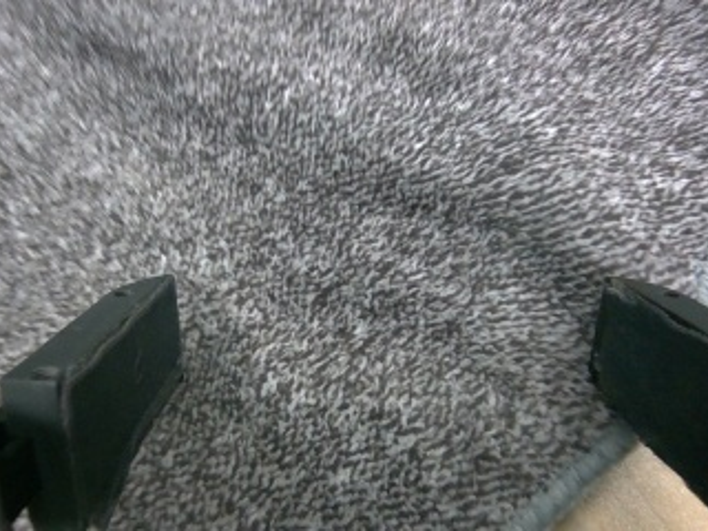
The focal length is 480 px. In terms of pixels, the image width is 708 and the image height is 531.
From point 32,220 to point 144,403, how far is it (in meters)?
0.07

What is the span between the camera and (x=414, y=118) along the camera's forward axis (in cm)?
12.5

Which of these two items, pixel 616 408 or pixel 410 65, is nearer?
pixel 616 408

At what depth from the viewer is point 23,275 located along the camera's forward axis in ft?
0.37

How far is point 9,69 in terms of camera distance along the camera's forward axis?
0.14 meters

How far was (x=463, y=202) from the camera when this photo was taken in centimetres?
11.7

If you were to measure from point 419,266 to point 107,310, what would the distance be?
0.216ft

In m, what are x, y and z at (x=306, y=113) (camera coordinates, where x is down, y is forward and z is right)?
(-0.040, 0.126, -0.013)

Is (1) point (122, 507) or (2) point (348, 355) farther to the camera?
(2) point (348, 355)

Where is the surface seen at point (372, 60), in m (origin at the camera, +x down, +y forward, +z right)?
(-0.056, 0.132, 0.005)

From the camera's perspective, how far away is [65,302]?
0.315ft

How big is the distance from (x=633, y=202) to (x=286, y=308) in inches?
3.39

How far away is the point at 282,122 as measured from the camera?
125 mm

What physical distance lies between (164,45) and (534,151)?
0.346 ft

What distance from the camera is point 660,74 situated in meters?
0.12

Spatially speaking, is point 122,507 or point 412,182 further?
point 412,182

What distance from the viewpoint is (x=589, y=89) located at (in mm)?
128
